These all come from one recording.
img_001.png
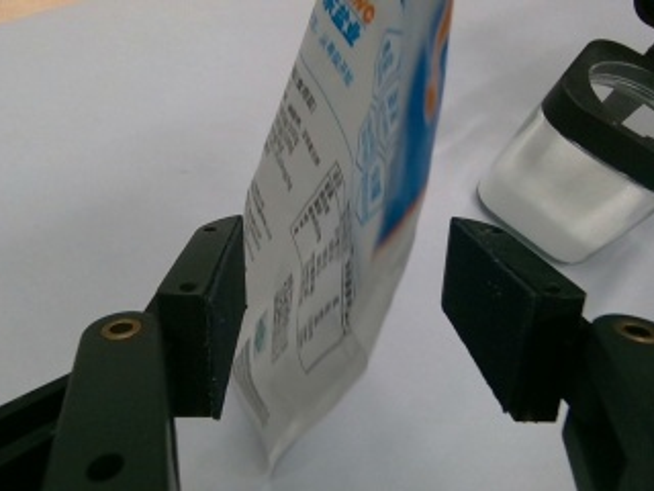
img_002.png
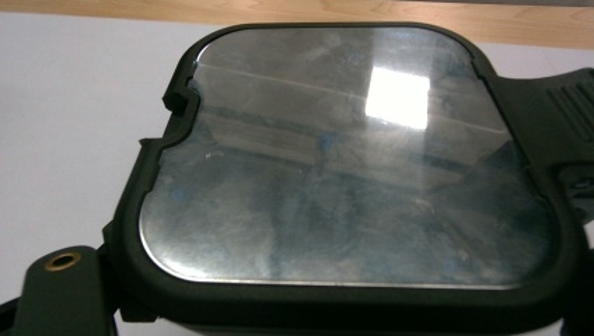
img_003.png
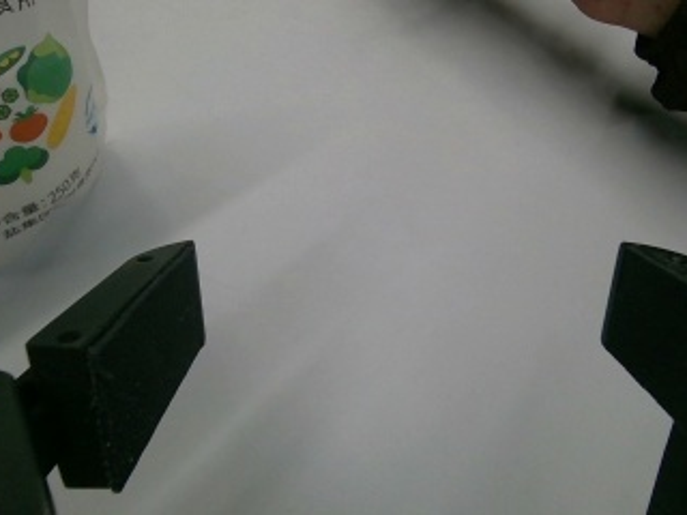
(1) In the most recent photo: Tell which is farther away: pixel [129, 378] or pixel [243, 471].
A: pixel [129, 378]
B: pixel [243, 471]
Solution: B
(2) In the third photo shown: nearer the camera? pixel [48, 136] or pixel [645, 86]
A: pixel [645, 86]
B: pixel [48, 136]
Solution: B
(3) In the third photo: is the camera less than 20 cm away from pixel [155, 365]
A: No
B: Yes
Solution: B
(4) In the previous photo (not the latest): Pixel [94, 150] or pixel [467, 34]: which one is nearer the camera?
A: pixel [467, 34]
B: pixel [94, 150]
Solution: B
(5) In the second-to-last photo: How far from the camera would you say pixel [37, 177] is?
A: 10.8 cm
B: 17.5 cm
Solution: B
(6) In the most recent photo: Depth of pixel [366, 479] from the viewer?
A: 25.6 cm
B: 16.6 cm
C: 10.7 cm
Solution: B
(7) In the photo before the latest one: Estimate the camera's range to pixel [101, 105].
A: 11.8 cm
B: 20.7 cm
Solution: B
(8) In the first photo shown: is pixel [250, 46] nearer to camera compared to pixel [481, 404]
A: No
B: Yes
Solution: A
